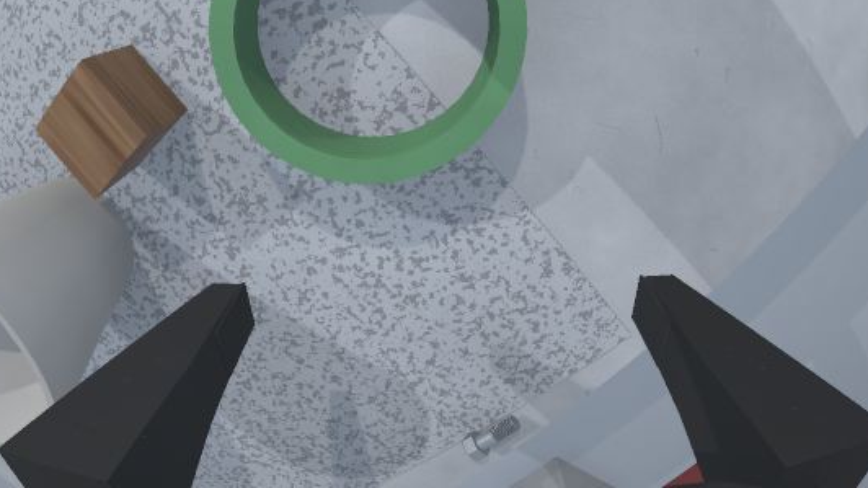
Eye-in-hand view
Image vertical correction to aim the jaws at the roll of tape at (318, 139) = up
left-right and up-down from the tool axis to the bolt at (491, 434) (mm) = right by 22 and down by 114
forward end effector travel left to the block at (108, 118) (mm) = 28
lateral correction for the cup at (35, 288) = left
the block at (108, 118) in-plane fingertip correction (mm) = left by 101 and up by 44
